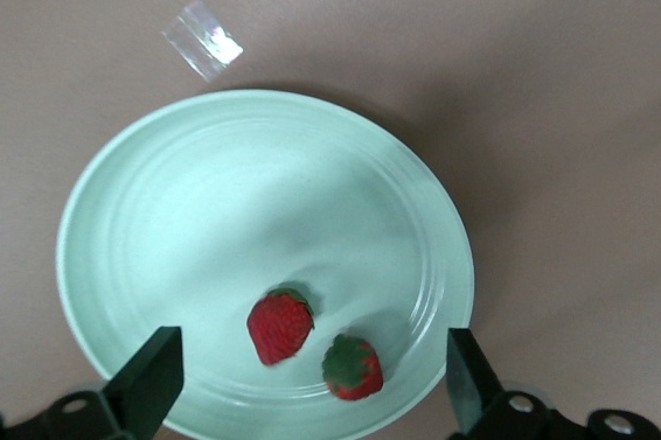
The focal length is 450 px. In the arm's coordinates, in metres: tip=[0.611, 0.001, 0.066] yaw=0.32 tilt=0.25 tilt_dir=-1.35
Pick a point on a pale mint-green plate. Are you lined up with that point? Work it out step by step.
Pale mint-green plate: at (230, 196)
Where the gripper would land: (327, 244)
Error right in the picture ≈ -0.047 m
Error up in the picture ≈ 0.026 m
Picture right, in the arm's axes = (cos(yaw), sin(yaw)) = (cos(0.32), sin(0.32)) = (0.949, 0.315)
Picture up, in the arm's axes = (-sin(yaw), cos(yaw)) = (-0.315, 0.949)
Move = error right × picture right + error up × picture up = -0.047 × (0.949, 0.315) + 0.026 × (-0.315, 0.949) = (-0.053, 0.010) m
New position = tip + move = (0.611, 0.001) + (-0.053, 0.010) = (0.558, 0.011) m
Distance to move = √((-0.053)² + 0.010²) = 0.054 m
Lined up (within 0.02 m)? 0.054 ≥ 0.02, so no
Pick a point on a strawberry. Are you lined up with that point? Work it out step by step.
Strawberry: at (353, 372)
Where the gripper would land: (327, 244)
Error right in the picture ≈ 0.013 m
Error up in the picture ≈ -0.060 m
Picture right, in the arm's axes = (cos(yaw), sin(yaw)) = (cos(0.32), sin(0.32)) = (0.949, 0.315)
Picture up, in the arm's axes = (-sin(yaw), cos(yaw)) = (-0.315, 0.949)
Move = error right × picture right + error up × picture up = 0.013 × (0.949, 0.315) + (-0.060) × (-0.315, 0.949) = (0.031, -0.053) m
New position = tip + move = (0.611, 0.001) + (0.031, -0.053) = (0.642, -0.052) m
Distance to move = √(0.031² + (-0.053)²) = 0.061 m
Lined up (within 0.02 m)? 0.061 ≥ 0.02, so no
